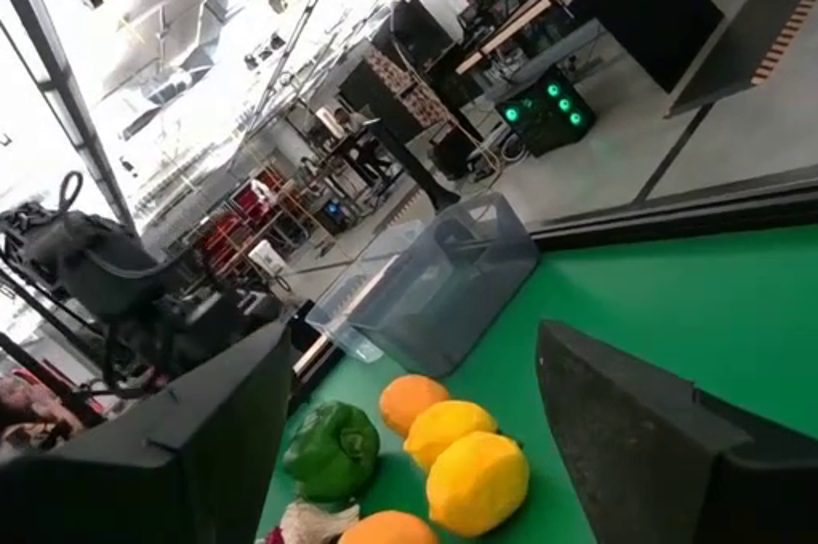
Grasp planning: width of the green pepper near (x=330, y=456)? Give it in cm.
7.6 centimetres

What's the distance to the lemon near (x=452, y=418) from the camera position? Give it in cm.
Maybe 37.6 centimetres.

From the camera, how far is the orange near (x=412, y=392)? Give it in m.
The depth is 0.445 metres.

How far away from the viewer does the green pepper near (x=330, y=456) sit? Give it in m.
Approximately 0.452 metres.

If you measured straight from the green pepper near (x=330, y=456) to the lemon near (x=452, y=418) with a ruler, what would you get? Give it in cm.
It comes to 13.3 centimetres.

